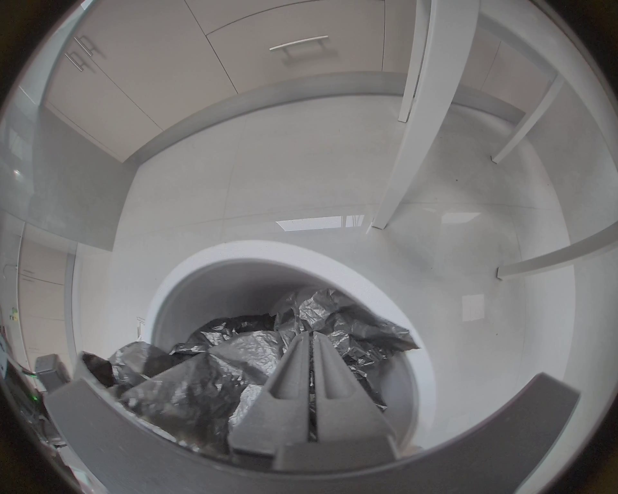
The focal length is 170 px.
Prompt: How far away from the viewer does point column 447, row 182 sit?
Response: 32.7 centimetres

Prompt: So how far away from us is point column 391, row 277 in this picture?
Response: 31.2 centimetres

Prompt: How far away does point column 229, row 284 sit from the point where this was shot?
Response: 13.8 centimetres

